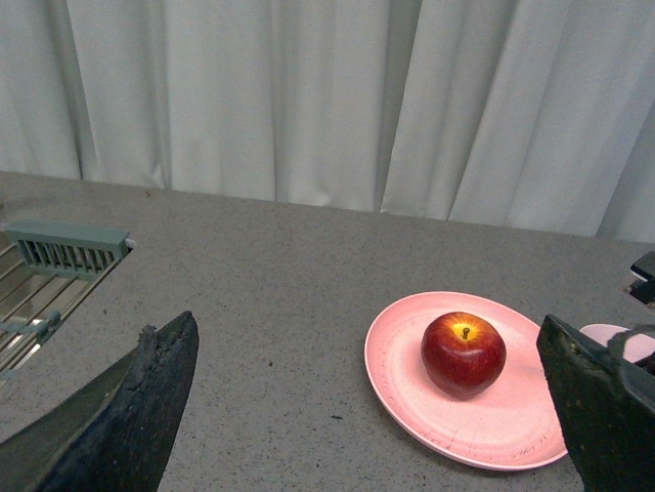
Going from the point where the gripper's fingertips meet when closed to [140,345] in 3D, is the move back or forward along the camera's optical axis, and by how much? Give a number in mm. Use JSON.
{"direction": "back", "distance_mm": 19}

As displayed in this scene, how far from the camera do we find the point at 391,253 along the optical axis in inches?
25.81

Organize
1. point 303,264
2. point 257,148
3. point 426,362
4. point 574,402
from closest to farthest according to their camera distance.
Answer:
point 574,402
point 426,362
point 303,264
point 257,148

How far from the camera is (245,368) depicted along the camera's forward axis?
44.7 cm

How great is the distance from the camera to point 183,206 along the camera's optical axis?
76.3 cm

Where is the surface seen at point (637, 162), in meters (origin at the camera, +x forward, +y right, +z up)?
(0.672, 0.515, 0.149)

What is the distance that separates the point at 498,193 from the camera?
704mm

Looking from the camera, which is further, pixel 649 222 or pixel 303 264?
pixel 649 222

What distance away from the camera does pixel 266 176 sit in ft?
2.517

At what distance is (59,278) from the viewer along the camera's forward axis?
0.650m

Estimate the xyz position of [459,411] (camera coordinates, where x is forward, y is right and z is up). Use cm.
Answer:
(40.9, 13.3, -16.0)

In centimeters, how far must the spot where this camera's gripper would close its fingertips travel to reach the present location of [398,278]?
50.9

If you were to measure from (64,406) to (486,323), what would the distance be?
1.316 feet

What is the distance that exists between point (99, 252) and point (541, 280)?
0.691 m

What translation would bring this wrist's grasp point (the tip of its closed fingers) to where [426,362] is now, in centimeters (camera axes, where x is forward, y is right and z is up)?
(30.8, 8.9, -9.2)

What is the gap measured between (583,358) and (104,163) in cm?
89.5

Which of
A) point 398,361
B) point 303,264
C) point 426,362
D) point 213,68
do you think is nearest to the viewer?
point 426,362

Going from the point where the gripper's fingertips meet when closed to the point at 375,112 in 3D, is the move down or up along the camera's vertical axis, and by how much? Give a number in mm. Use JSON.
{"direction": "up", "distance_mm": 247}

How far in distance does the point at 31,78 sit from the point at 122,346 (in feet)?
1.865

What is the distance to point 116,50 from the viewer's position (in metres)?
0.677

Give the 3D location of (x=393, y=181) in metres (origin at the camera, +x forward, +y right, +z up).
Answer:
(0.724, 0.118, 0.124)

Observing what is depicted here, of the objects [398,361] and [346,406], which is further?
[398,361]

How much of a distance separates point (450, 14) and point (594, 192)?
15.11 inches

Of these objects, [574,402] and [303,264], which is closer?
[574,402]

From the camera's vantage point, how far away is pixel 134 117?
0.744 metres

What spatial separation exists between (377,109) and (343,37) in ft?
0.390

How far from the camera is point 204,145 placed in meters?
0.751
